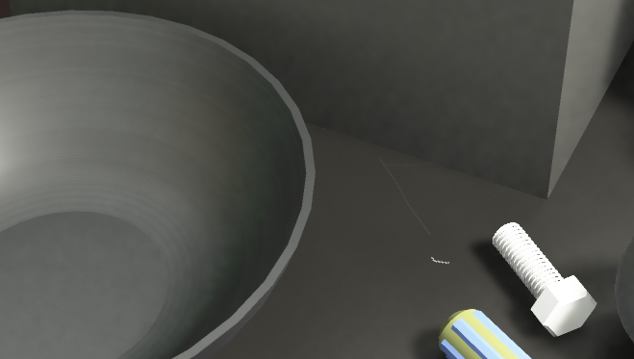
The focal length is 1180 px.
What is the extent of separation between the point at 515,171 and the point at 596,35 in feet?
0.20

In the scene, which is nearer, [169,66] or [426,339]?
[426,339]

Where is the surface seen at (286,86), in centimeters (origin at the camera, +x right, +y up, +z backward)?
(-1.3, 3.8, -48.7)

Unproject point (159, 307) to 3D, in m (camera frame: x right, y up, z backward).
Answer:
(-0.056, -0.046, -0.421)

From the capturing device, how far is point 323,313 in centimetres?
42.1

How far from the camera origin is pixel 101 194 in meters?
0.46

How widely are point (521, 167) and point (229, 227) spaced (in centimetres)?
11.5

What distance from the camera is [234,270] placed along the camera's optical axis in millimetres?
414

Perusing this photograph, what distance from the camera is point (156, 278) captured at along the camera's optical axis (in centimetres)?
43.0

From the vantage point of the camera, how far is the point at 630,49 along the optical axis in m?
0.52

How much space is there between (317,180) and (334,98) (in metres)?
0.04

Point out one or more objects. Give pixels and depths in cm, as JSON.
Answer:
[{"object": "bolt", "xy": [545, 282], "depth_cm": 40.9}]

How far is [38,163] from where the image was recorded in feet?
1.52

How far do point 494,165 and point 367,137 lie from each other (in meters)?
0.06

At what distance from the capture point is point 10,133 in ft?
1.52

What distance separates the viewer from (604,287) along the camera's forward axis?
42.5 centimetres
